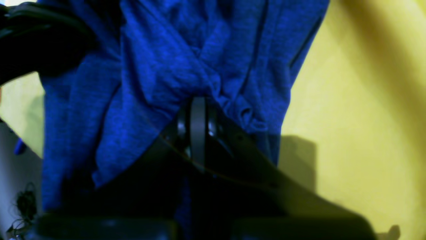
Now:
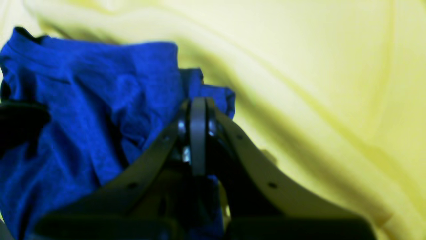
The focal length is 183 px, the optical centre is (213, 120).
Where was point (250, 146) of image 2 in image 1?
on the gripper
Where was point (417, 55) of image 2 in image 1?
out of view
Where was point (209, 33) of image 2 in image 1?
out of view
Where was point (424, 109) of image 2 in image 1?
out of view
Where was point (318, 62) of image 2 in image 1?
out of view
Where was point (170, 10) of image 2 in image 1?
out of view
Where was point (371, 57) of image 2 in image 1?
out of view
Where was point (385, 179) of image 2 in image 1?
out of view
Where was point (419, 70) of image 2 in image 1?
out of view
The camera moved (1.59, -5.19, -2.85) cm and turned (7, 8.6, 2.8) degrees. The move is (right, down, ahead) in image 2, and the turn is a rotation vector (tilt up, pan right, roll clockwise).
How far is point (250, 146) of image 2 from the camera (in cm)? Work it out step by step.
Match in image 1: it moves with the camera, so can't triangulate
Depth by eye ~ 8.4 cm
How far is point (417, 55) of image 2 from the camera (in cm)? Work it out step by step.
Match in image 1: out of view, so can't triangulate
Depth by eye ~ 11.0 cm
